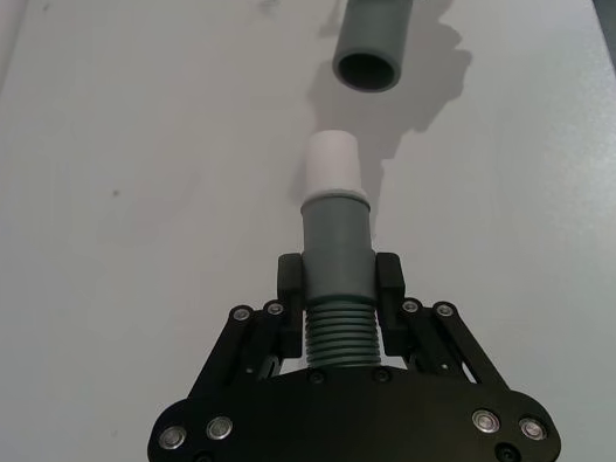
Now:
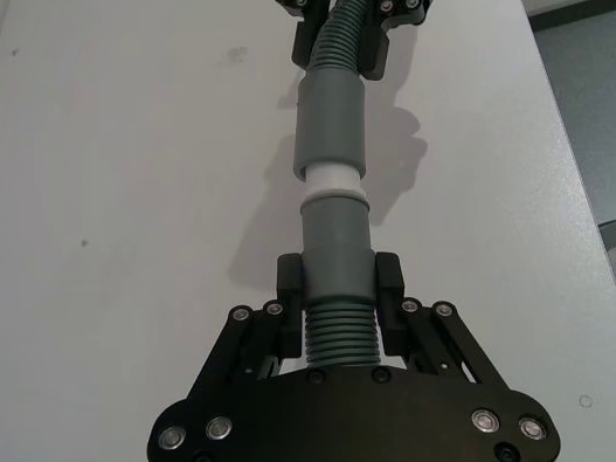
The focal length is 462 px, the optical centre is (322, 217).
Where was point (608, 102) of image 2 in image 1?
out of view
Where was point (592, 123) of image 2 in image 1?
out of view
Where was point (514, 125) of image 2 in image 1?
[560, 75]
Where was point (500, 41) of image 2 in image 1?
out of view
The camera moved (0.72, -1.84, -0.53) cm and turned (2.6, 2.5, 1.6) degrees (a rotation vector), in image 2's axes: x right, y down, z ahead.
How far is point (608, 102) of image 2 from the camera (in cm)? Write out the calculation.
Match in image 1: out of view, so can't triangulate
Estimated depth ≈ 130.2 cm
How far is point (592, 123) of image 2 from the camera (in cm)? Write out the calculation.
Match in image 1: out of view, so can't triangulate
Estimated depth ≈ 127.9 cm
